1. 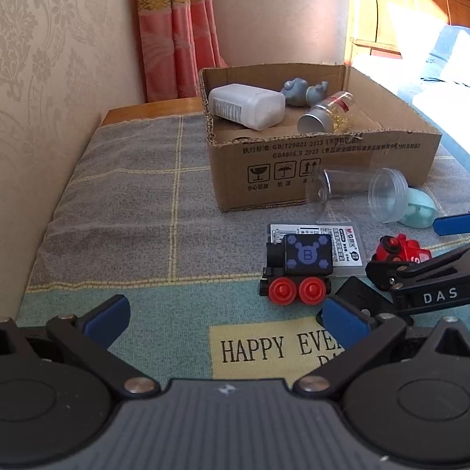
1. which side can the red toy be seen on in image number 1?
right
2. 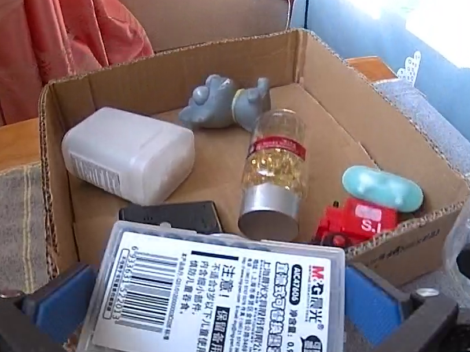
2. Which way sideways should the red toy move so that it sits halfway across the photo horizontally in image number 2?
left
